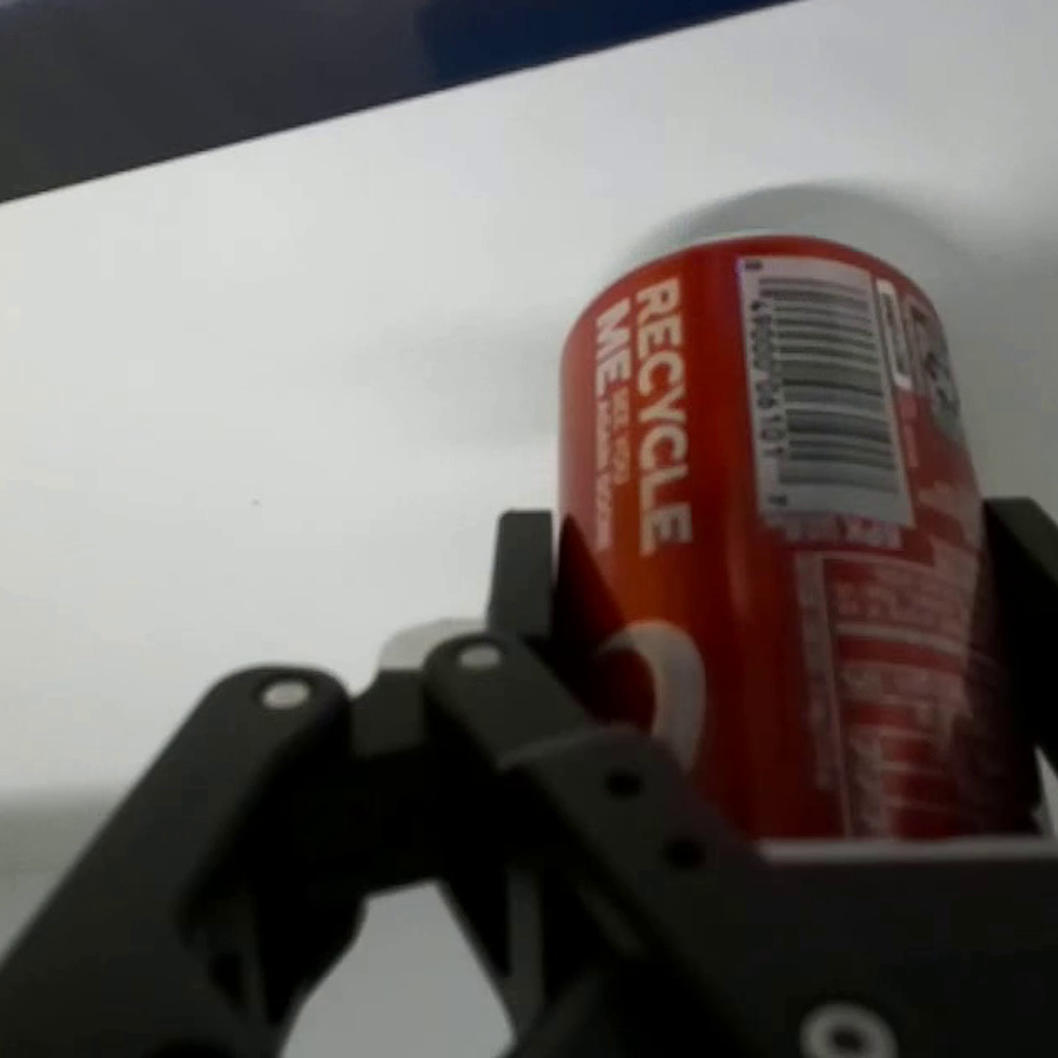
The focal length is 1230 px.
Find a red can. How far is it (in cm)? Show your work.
Position in the image: (773, 531)
Edges: (561, 597), (981, 513)
Size in the image = √((981 − 561)² + (597 − 513)²) = 428 px
Real size ≈ 5.2 cm
Depth = focal length × real size / size in the image = 1230 × 5.2 / 428 = 14.9 cm
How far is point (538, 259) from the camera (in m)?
0.192
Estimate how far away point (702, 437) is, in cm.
14.9
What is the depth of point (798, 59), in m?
0.160
